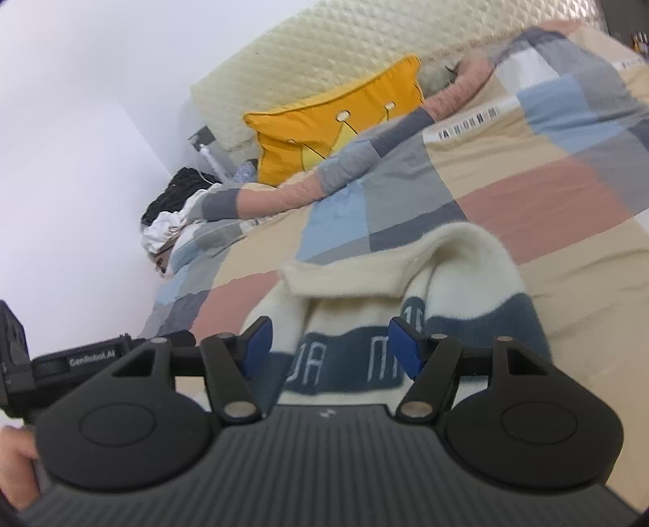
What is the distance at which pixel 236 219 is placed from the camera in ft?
2.73

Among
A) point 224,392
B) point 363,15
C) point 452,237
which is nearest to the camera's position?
point 224,392

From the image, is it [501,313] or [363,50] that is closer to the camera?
[501,313]

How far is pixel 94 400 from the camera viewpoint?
0.05m

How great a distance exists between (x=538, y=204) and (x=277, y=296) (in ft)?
1.44

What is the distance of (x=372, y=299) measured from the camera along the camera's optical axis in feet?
1.31

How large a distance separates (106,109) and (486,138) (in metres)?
1.72

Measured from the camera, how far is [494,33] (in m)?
0.74

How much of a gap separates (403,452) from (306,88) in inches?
46.67

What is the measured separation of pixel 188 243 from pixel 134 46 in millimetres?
1158

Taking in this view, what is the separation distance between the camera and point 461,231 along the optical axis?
0.34 metres

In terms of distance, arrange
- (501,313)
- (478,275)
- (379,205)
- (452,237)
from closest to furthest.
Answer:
(501,313) < (478,275) < (452,237) < (379,205)

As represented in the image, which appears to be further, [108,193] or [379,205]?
[108,193]

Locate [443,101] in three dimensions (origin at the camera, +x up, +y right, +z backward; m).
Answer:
(0.372, 0.283, -0.651)

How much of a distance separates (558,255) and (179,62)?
1550 mm

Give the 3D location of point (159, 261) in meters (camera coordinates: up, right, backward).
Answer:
(-0.052, -0.815, -1.284)

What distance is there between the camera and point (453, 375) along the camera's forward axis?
0.07 m

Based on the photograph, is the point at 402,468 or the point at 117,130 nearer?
the point at 402,468

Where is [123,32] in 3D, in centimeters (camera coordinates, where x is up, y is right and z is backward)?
(112.0, -106.0, -95.2)

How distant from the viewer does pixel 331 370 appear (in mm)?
342

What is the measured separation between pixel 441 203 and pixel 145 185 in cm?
147.1

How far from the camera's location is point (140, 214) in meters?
1.29

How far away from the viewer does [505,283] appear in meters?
0.27
